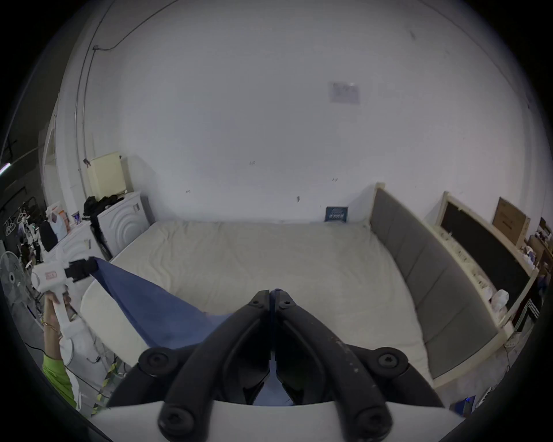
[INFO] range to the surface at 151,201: 57.3 inches
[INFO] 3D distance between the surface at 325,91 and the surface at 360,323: 52.6 inches
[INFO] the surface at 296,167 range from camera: 45.1 inches
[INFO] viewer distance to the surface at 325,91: 33.7 inches
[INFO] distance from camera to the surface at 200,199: 53.6 inches
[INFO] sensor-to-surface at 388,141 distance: 36.9 inches
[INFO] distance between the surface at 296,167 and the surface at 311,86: 24.1 inches
